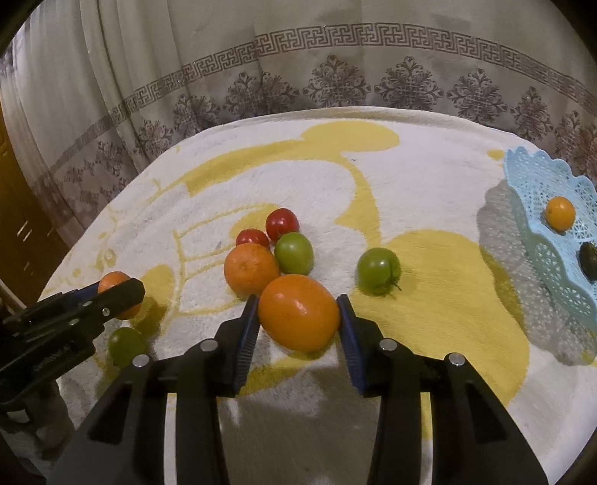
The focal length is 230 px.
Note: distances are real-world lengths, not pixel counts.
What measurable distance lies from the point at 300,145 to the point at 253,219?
0.480 ft

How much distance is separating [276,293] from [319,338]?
0.030m

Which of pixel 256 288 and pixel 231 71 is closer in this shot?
pixel 256 288

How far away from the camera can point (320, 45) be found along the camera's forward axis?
337 mm

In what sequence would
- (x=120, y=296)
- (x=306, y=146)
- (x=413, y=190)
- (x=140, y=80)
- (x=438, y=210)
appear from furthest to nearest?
(x=140, y=80) → (x=306, y=146) → (x=413, y=190) → (x=438, y=210) → (x=120, y=296)

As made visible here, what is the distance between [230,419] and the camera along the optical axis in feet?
0.356

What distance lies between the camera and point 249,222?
0.741 feet

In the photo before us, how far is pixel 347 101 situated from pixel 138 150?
0.554m

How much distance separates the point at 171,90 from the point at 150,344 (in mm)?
591

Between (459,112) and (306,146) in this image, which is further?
(459,112)

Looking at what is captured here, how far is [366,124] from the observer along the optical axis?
1.119 feet

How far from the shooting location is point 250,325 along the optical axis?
9.5cm

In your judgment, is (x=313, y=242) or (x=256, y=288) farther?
(x=313, y=242)

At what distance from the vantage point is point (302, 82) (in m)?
0.401

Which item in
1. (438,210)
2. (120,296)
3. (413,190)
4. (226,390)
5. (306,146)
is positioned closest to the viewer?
(226,390)

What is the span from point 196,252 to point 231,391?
0.561 feet

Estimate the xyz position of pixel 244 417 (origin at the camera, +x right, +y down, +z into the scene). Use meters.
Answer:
(-0.032, 0.105, 0.109)

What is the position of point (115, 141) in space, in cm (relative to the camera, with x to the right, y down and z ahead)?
(-62.2, -34.3, 55.5)

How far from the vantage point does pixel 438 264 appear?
0.152 m

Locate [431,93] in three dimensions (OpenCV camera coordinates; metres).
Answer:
(0.271, -0.302, 0.346)

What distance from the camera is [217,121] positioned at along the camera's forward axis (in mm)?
522

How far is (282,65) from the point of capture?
372mm

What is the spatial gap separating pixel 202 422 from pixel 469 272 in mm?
182
